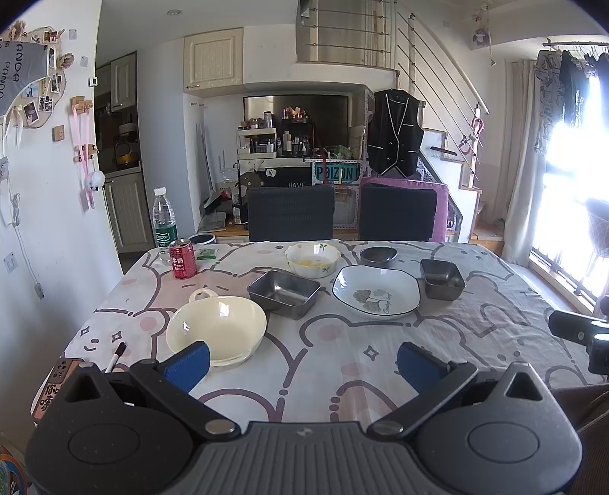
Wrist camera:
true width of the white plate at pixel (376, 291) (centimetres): 19.5
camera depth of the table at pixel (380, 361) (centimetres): 46.3
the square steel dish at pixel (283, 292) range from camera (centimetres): 64.7
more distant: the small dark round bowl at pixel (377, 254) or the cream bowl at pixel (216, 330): small dark round bowl
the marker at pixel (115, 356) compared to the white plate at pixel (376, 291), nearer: marker
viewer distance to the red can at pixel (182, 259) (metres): 0.673
